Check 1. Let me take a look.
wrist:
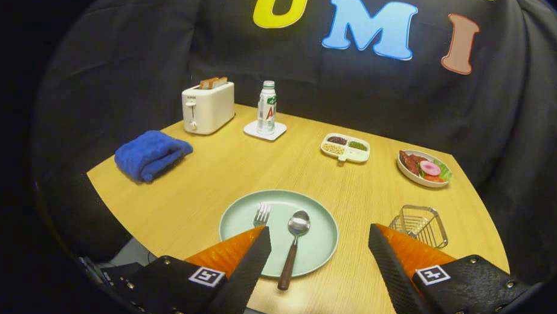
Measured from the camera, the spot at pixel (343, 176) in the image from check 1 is 48.1 cm away.
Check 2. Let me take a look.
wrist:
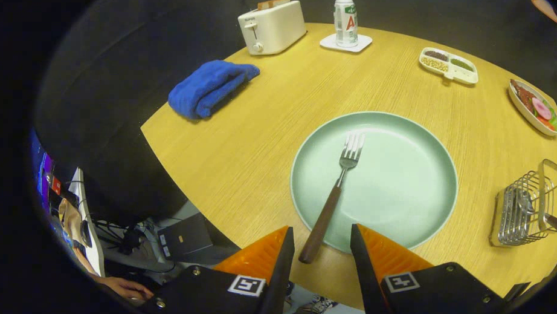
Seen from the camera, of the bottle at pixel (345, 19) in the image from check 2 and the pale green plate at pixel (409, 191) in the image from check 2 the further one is the bottle.
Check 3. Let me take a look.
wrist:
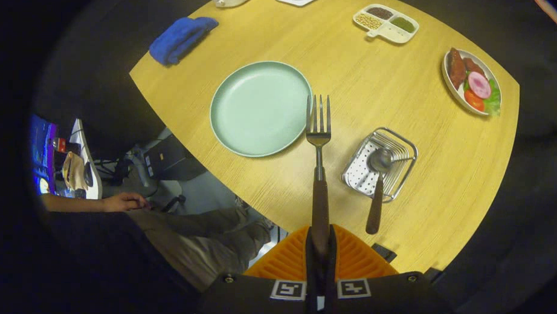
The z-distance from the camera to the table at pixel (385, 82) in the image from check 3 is 33.0 cm.
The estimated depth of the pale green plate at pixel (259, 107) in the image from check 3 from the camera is 37.8 cm.
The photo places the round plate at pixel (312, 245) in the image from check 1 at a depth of 29.7 cm.
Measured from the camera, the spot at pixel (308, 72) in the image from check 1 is 74.1 cm away.
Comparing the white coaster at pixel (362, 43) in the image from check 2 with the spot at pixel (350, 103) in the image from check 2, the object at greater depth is the white coaster at pixel (362, 43) in the image from check 2.
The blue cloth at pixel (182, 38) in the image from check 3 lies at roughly 38.9 cm from the camera.
